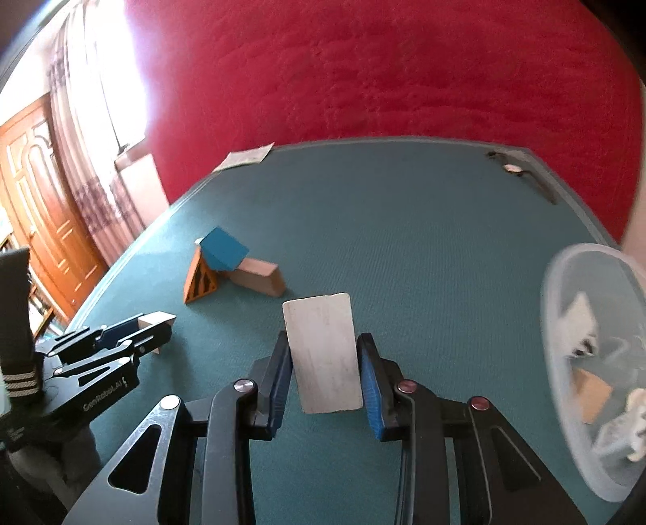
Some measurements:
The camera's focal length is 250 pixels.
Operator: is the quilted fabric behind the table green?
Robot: no, it's red
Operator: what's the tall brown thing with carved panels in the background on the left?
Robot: a wooden door
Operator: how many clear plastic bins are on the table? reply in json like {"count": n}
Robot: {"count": 1}
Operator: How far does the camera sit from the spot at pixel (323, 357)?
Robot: 10.8 cm
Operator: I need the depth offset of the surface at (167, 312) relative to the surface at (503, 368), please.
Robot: 9.5 cm
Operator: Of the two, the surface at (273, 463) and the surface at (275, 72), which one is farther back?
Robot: the surface at (275, 72)
